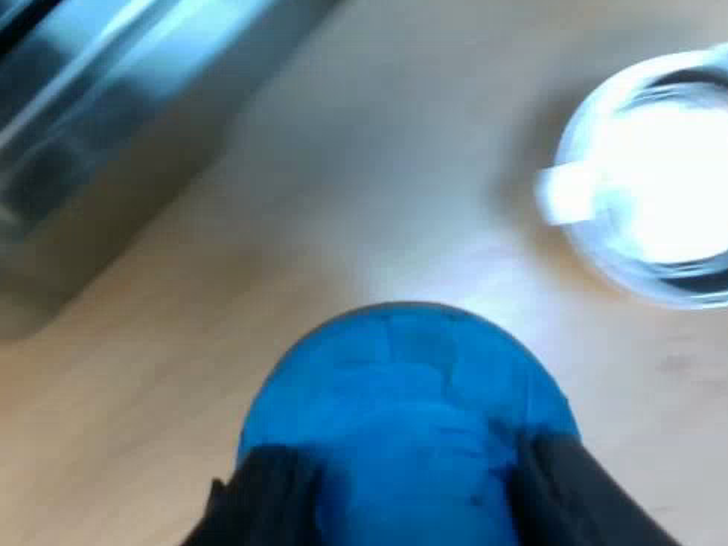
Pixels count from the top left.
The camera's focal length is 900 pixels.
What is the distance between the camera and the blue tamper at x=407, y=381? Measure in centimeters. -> 12.0 cm
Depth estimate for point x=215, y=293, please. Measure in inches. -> 9.6 in
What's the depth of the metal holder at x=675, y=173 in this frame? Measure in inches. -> 9.1 in
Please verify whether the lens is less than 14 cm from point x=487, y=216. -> No
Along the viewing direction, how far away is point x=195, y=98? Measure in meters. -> 0.201 m
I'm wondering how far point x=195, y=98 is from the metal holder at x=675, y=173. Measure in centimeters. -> 12.1 cm
